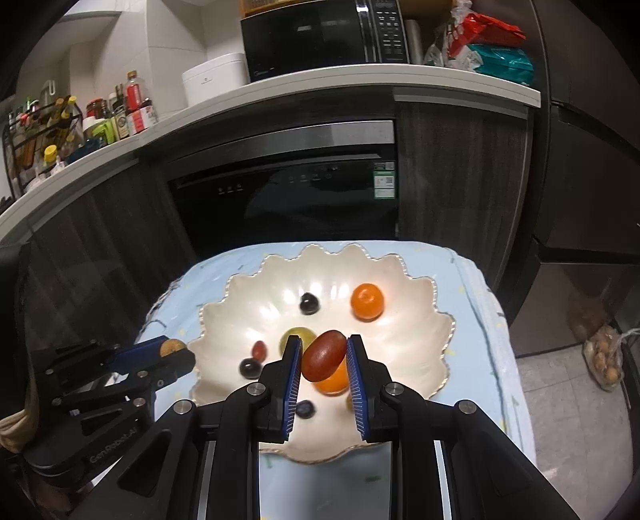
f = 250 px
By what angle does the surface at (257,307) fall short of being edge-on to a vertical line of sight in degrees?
40
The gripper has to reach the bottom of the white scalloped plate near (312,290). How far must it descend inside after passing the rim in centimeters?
6.0
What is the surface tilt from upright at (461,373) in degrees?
90
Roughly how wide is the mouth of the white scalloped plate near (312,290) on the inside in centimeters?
26.5
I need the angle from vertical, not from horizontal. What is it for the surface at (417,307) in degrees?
35
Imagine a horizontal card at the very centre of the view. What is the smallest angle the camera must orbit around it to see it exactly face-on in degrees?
54
